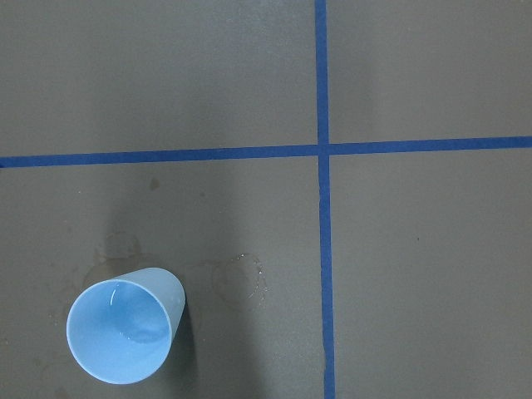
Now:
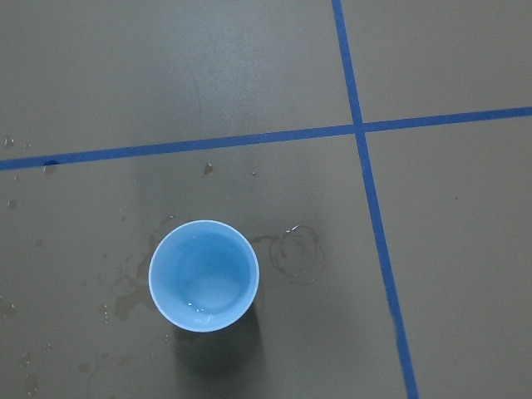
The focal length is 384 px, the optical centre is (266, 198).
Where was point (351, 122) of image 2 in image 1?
[315, 142]
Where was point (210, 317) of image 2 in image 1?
[141, 346]
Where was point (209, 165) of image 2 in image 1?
[157, 180]
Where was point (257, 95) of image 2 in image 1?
[213, 102]
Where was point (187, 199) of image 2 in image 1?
[132, 215]
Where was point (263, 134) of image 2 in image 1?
[216, 149]
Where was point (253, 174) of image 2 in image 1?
[202, 194]
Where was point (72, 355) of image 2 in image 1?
[26, 350]
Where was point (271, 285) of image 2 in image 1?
[210, 309]
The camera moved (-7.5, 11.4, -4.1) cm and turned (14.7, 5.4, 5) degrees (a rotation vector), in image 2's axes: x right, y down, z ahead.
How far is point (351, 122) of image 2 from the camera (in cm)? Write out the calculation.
Same point in image 1: (315, 142)
Lens distortion: small
With the camera's turn undone = (315, 142) rotated by (-14.7, -5.4, -5) degrees = (278, 239)
Parallax in y = 239 - 122 = 117 px
Pixels from centre = 239 - 198 = 41 px
Depth = (focal length · move down - pixels from centre · move ahead) / parallax = (384 · 11.4 - 41 · (-4.1)) / 117 = (4377.6 - (-168.1)) / 117 = 4545.7 / 117 = 38.9 cm
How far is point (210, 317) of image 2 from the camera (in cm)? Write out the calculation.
Same point in image 1: (141, 346)
Lens distortion: small
With the camera's turn undone = (141, 346) rotated by (-14.7, -5.4, -5) degrees = (97, 499)
Parallax in y = 499 - 317 = 182 px
Pixels from centre = 499 - 198 = 301 px
Depth = (focal length · move down - pixels from centre · move ahead) / parallax = (384 · 11.4 - 301 · (-4.1)) / 182 = (4377.6 - (-1234.1)) / 182 = 5611.7 / 182 = 30.8 cm
